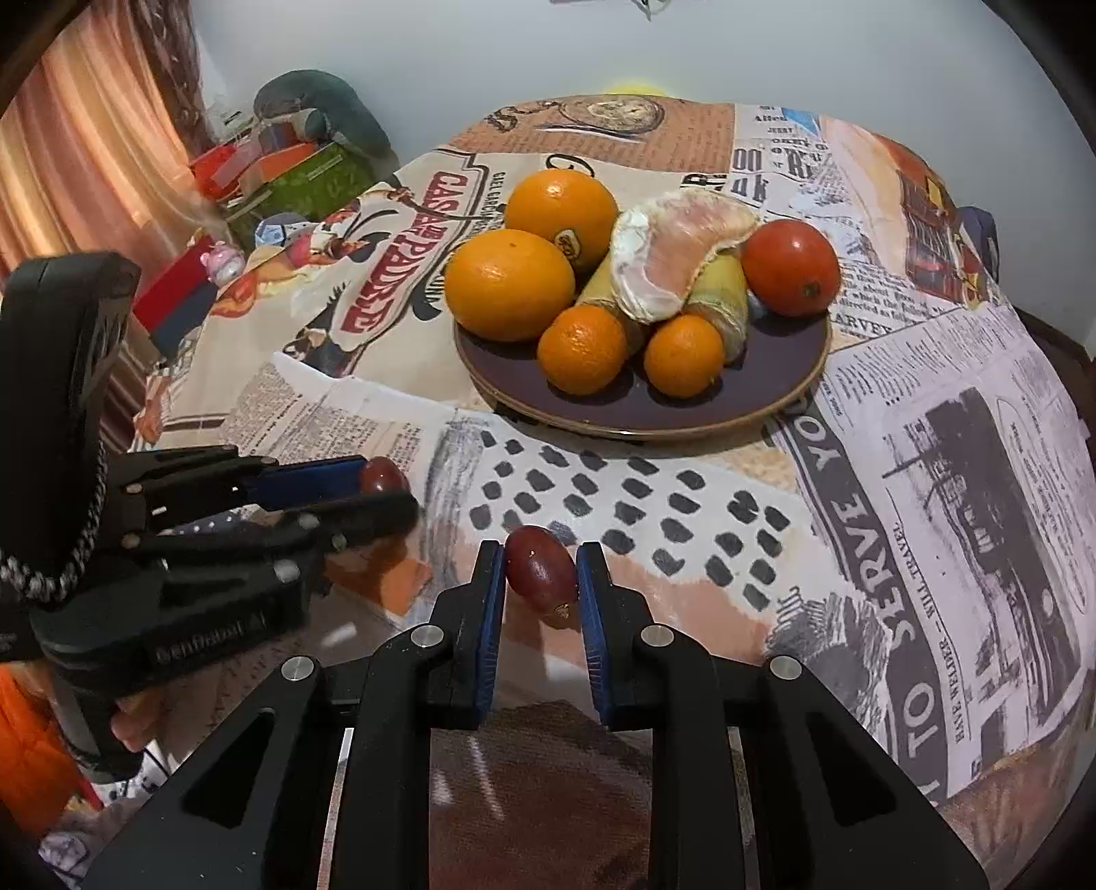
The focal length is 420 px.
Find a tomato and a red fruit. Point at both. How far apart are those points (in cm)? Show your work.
Tomato: at (789, 263), depth: about 15.1 cm
Red fruit: at (542, 576), depth: about 11.3 cm
Difference in the image plane: about 16.3 cm
Depth difference = 15.1 - 11.3 = 3.8 cm
Total distance = sqrt(difference in the image plane^2 + depth difference^2) = sqrt(16.3^2 + 3.8^2) = 16.7 cm
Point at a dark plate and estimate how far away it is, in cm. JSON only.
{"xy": [781, 363], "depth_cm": 16.0}
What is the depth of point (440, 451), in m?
0.19
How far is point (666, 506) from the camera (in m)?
0.15
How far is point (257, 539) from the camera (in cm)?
10.1
